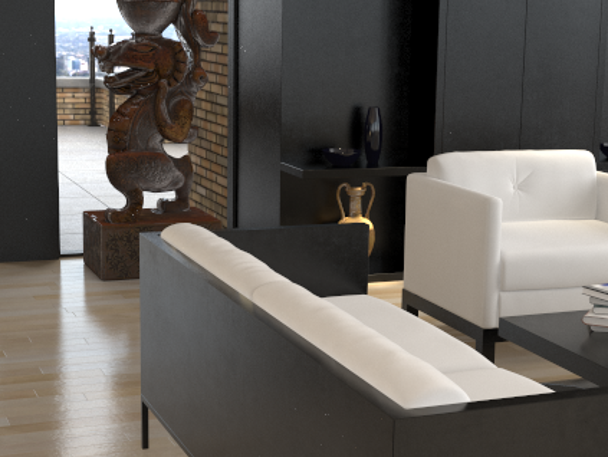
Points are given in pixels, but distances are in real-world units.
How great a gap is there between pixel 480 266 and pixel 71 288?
2483 mm

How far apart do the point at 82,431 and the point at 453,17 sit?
3.41 m

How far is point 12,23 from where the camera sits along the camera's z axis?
7.18 metres

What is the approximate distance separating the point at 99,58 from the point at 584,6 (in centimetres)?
272

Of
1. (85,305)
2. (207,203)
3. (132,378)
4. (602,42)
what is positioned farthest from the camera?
(207,203)

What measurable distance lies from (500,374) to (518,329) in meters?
1.21

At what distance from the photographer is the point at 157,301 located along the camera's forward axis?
13.3 ft

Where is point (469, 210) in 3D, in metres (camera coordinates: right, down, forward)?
(0.70, -0.08, 5.32)

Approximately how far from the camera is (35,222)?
741 cm

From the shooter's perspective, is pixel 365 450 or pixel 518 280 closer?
pixel 365 450

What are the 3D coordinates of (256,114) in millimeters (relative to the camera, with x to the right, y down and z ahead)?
(-271, -661, 7419)

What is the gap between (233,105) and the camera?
7.77m

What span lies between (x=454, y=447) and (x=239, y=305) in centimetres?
97

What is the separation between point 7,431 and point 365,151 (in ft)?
10.3

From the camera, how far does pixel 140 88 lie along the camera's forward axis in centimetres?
704

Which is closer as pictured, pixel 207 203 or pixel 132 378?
pixel 132 378

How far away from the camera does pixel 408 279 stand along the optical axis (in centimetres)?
591

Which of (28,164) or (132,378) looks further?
(28,164)

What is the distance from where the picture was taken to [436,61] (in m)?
6.93

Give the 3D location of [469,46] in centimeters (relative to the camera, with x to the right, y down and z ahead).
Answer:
(91, -100, 697)

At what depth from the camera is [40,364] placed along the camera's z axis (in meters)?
5.36

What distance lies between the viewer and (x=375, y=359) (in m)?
2.63

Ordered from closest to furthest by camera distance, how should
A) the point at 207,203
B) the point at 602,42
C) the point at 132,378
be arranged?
1. the point at 132,378
2. the point at 602,42
3. the point at 207,203
